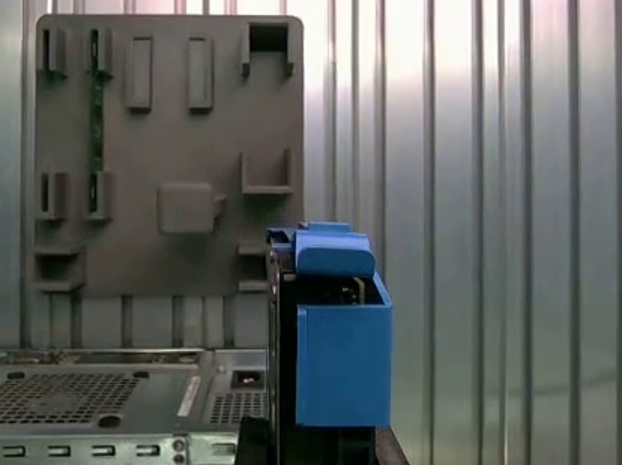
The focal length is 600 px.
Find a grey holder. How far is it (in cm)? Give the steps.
Location: (170, 116)
Opposite edges: (166, 17), (166, 294)
Size in pixels = 294 − 17 = 277 px
Physical size ≈ 21.5 cm
Distance from the camera = focal length × physical size / size in pixels = 600 × 21.5 / 277 = 46.6 cm
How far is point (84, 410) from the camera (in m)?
0.326
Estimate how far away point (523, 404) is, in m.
0.475
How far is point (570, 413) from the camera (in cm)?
47.6
